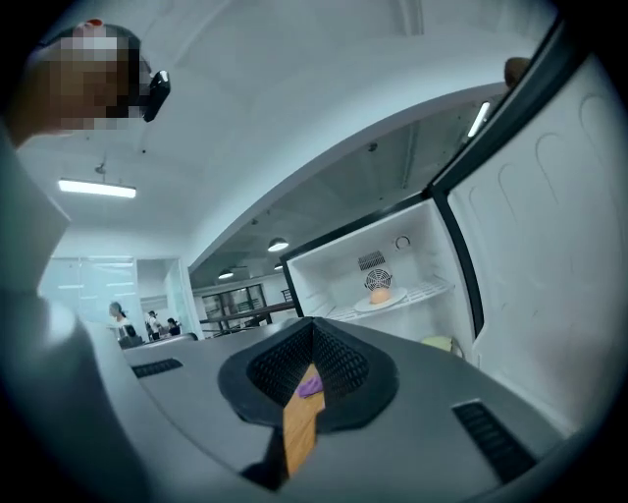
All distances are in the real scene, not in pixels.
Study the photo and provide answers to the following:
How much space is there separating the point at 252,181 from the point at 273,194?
1.253 ft

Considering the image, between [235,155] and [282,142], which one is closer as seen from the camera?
[282,142]

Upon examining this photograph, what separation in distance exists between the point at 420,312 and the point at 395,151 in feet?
11.260

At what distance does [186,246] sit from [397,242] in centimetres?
368.5

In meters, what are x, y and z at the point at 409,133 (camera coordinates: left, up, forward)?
(-1.822, 2.200, 2.134)

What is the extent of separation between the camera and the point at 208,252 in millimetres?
2405

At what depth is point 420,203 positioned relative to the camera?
0.264 m

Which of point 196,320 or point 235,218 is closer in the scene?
point 235,218

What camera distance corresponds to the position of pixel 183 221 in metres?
2.628

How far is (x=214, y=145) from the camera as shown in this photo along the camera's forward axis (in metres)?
2.044

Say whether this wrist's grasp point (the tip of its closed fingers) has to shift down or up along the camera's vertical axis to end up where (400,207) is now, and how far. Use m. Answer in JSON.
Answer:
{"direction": "up", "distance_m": 0.137}

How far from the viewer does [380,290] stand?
37.8 centimetres

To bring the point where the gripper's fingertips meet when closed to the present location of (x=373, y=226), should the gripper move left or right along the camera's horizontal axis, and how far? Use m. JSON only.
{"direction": "right", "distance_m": 0.134}

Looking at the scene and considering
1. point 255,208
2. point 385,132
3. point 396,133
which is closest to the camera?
point 385,132

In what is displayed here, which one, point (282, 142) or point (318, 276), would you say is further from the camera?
point (282, 142)

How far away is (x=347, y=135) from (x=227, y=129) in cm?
215.0

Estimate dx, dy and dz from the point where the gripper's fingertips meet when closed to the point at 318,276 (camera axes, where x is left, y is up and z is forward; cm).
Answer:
(-2.0, -4.5, 39.4)

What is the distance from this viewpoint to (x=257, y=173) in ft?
5.418

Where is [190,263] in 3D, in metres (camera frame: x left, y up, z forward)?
(2.537, -0.328, 2.518)

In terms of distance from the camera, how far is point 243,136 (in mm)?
1826

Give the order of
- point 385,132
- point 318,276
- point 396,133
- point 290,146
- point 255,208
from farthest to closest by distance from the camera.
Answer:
point 396,133 → point 255,208 → point 290,146 → point 385,132 → point 318,276

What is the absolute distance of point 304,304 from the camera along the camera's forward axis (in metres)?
0.382

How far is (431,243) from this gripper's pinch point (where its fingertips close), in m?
0.377

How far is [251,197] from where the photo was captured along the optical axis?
1.677 metres

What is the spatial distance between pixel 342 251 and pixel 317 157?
1.191 meters

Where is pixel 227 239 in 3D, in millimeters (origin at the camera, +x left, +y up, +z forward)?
(1423, 139, 2209)

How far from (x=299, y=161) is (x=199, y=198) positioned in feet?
7.879
